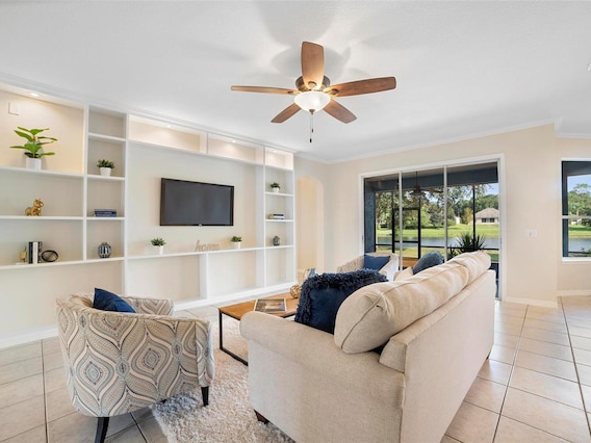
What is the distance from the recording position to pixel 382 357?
1130mm

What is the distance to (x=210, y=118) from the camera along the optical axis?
397 centimetres

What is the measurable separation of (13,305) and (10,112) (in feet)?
6.70

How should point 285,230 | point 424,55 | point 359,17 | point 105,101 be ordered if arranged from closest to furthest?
point 359,17, point 424,55, point 105,101, point 285,230

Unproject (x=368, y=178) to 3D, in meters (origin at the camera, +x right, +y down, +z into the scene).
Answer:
(1.59, -0.94, 6.19)

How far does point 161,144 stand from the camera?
4.18 m

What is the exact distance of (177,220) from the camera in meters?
4.25

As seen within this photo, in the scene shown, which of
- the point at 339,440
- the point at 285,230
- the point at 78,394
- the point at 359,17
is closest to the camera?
the point at 339,440

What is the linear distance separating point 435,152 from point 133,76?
4746mm

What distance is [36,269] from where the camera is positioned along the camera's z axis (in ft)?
10.4

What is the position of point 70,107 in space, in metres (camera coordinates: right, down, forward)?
(-2.69, -1.36, 3.40)

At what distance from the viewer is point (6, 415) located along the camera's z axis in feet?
6.04

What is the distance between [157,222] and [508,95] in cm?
474

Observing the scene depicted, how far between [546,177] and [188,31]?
491 centimetres

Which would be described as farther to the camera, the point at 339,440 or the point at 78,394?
the point at 78,394

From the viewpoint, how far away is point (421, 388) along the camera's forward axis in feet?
3.99

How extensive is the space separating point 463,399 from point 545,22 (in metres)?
2.79

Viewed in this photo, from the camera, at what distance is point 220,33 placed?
2232 mm

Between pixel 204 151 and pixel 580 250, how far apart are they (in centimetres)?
674

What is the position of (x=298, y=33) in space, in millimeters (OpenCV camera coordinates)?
(20, -1461, 2219)

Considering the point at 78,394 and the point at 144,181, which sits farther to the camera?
the point at 144,181

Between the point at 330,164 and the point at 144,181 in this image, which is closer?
the point at 144,181

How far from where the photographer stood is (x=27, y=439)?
5.36 feet
